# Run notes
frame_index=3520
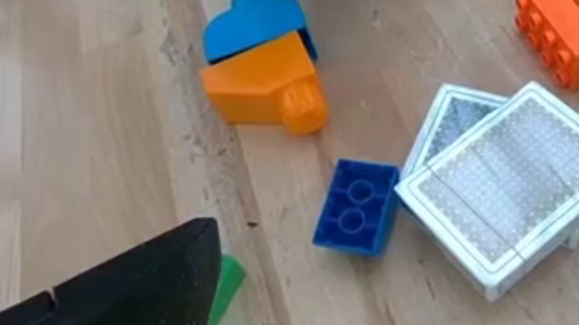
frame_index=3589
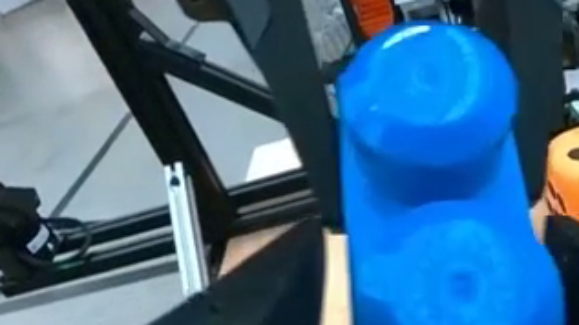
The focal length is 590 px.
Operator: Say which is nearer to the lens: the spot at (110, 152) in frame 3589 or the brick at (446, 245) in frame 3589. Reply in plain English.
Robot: Between the spot at (110, 152) in frame 3589 and the brick at (446, 245) in frame 3589, the one more in the foreground is the brick at (446, 245) in frame 3589.
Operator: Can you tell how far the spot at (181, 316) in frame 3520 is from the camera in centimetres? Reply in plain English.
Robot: The range from the camera to the spot at (181, 316) in frame 3520 is 9.4 cm.
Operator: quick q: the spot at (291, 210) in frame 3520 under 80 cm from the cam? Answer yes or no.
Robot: yes
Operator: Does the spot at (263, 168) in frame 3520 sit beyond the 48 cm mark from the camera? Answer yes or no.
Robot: no
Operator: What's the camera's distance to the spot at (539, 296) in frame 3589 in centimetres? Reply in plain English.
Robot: Along the camera's viewing axis, the spot at (539, 296) in frame 3589 is 7.1 cm out.
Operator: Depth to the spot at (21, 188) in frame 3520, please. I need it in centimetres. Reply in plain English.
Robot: The depth of the spot at (21, 188) in frame 3520 is 39.5 cm.
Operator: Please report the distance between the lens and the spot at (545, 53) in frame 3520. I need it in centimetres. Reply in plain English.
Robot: Along the camera's viewing axis, the spot at (545, 53) in frame 3520 is 31.6 cm out.
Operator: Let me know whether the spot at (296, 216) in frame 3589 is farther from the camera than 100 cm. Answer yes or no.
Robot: no
